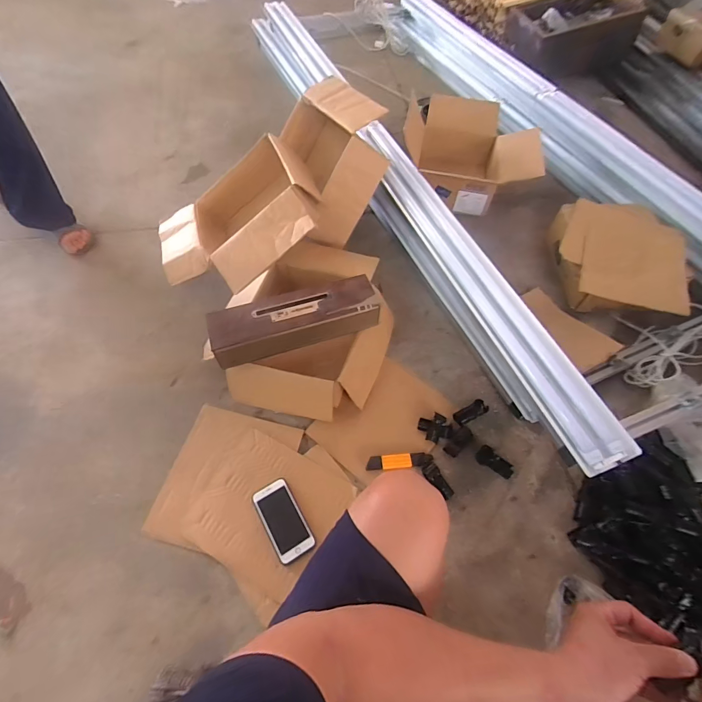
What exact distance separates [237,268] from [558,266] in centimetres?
98.2

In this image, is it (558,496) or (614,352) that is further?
(614,352)

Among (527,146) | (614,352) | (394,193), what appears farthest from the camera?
(527,146)

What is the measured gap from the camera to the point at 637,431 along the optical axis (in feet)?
3.40

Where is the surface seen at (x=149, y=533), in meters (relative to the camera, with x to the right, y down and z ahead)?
(-0.407, 0.370, 0.761)

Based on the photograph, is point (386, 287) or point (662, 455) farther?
point (386, 287)

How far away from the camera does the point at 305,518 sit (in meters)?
0.79

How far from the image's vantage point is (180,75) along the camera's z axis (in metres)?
1.86

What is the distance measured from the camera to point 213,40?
6.977 feet

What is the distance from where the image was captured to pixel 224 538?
773mm

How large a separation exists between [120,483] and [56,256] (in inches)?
30.31

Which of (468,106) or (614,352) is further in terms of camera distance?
(468,106)

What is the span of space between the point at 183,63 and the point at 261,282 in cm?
173.6

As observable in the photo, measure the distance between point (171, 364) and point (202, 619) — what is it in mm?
577

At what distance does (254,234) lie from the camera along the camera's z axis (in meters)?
1.01

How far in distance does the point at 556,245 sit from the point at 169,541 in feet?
4.40

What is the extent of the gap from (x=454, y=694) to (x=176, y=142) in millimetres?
1992

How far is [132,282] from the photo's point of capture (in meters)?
1.13

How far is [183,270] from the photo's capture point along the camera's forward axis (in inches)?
42.82

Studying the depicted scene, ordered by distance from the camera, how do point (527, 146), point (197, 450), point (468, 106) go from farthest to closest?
1. point (468, 106)
2. point (527, 146)
3. point (197, 450)

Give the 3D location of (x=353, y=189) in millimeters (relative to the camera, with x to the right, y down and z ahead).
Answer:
(6, -464, 1085)

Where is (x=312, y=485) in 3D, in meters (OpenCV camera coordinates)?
(-0.085, 0.296, 0.832)

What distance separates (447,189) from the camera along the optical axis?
4.372 ft
